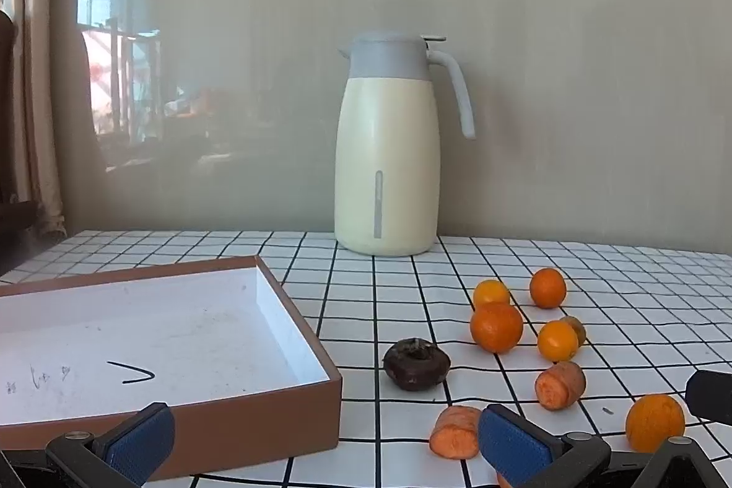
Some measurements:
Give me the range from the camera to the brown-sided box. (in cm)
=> 30.2
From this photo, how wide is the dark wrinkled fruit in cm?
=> 3.8
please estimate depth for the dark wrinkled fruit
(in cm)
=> 28.9
